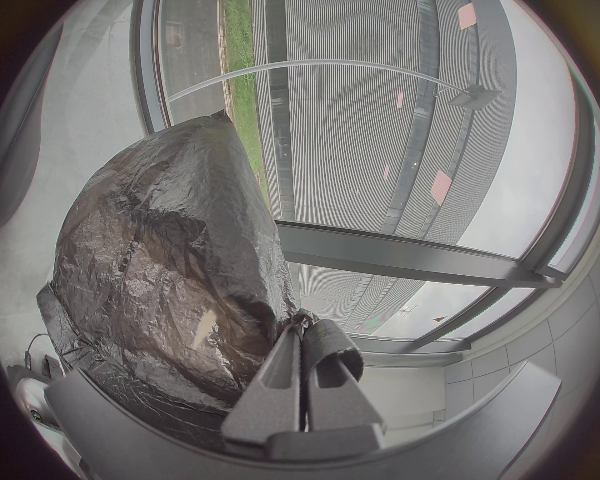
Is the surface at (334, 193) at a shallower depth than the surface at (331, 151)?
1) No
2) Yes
1) No
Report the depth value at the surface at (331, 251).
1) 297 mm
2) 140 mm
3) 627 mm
3) 627 mm
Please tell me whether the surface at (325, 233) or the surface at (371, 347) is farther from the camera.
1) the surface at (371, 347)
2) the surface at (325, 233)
1) the surface at (371, 347)
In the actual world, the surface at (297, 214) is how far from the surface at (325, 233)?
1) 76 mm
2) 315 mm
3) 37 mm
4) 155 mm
4) 155 mm
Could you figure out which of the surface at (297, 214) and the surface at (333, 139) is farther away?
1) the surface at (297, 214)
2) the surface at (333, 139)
1) the surface at (297, 214)
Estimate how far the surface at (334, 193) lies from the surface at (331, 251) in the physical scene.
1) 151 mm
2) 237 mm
2) 237 mm
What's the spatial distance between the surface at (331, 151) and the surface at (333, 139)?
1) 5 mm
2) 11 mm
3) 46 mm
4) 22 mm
3) 46 mm
